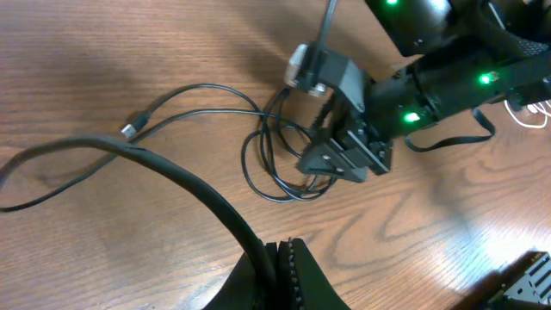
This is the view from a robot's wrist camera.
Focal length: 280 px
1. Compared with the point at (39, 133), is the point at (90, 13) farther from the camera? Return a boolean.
True
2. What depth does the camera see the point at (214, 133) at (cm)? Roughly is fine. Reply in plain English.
It's 36 cm away.
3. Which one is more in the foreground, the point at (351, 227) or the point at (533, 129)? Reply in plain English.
the point at (351, 227)
